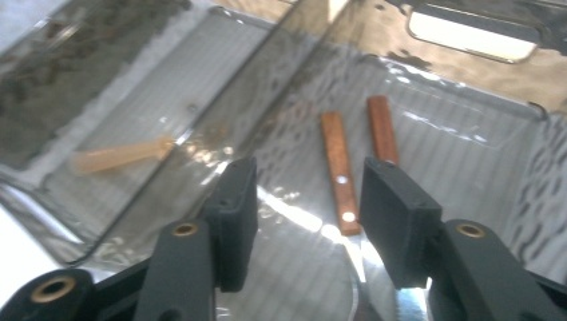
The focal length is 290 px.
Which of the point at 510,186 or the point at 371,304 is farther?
the point at 510,186

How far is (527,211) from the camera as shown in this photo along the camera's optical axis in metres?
0.172

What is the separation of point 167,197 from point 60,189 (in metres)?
0.145

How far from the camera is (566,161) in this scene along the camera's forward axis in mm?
160

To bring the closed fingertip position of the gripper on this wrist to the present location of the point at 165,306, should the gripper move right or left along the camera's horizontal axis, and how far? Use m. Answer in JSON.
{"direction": "left", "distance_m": 0.028}

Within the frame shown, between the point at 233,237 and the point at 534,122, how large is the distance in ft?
0.837

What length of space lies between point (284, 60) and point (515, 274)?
0.196m

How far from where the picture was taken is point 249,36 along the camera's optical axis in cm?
30.3

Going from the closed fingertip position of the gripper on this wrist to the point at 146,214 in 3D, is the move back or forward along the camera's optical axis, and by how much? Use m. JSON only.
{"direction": "forward", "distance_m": 0.048}

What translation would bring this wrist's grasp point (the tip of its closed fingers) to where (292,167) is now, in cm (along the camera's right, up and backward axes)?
(-0.2, 0.1, -11.3)

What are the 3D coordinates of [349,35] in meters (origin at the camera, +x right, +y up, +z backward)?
(0.051, 0.095, -0.221)

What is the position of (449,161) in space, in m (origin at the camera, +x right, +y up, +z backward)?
(0.124, 0.000, -0.216)

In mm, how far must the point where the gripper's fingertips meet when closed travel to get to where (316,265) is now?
102

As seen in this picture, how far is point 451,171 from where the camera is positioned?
0.211m

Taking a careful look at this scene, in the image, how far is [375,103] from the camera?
22.7cm

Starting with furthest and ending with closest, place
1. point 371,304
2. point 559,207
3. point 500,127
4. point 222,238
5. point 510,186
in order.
point 500,127 → point 510,186 → point 371,304 → point 559,207 → point 222,238

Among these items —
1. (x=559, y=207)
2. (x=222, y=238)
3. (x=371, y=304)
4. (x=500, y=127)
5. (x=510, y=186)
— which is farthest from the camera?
(x=500, y=127)

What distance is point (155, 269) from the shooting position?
0.184ft

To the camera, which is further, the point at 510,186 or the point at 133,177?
the point at 133,177

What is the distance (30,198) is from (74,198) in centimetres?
4.2

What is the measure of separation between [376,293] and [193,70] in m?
0.253

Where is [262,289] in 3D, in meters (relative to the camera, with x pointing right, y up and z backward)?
(-0.013, -0.084, -0.189)

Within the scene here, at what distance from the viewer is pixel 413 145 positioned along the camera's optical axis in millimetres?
225

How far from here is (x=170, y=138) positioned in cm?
25.3

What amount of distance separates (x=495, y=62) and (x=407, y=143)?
8.5 cm

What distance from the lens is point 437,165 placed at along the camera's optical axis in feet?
0.706

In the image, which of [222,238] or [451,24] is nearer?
[222,238]
